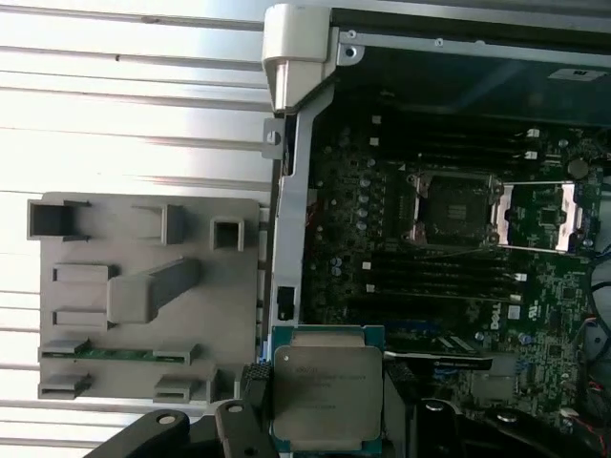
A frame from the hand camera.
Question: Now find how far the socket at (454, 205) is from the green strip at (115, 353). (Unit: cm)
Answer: It's about 36.5 cm.

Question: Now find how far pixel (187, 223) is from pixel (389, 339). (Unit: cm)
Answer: It's about 22.2 cm.

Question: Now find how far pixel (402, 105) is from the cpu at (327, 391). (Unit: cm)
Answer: It's about 28.9 cm.

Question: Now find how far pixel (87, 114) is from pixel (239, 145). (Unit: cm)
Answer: It's about 15.5 cm.

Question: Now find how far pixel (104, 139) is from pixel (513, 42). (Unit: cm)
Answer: It's about 35.9 cm.

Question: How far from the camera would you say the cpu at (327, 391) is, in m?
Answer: Roughly 0.144 m.

